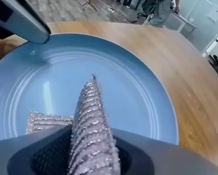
(1) Range to point (7, 56)? Tell me briefly.
Solution: It's 94 mm away.
(2) Could you check if point (75, 80) is closer to the camera than 230 mm? (Y/N)
Solution: Y
(3) Estimate depth: point (73, 94). Tell me briefly.
Solution: Depth: 145 mm.
(4) What's the range from the camera to point (144, 103)? Tell me briefly.
Solution: Point (144, 103) sits about 183 mm away.
(5) Please compare point (31, 118) and point (142, 14) and say which is nearer to the camera. Tell me briefly.
Solution: It's point (31, 118).
(6) Could you estimate how far point (11, 4) is from the camera? Tell me briefly.
Solution: I'd estimate 66 mm.
(7) how far away is point (75, 80) from point (11, 4)
Tell me briefly.
Solution: Approximately 133 mm.
(8) Q: distance between point (73, 94) and point (144, 103)? Tell me briefly.
Solution: Approximately 115 mm.
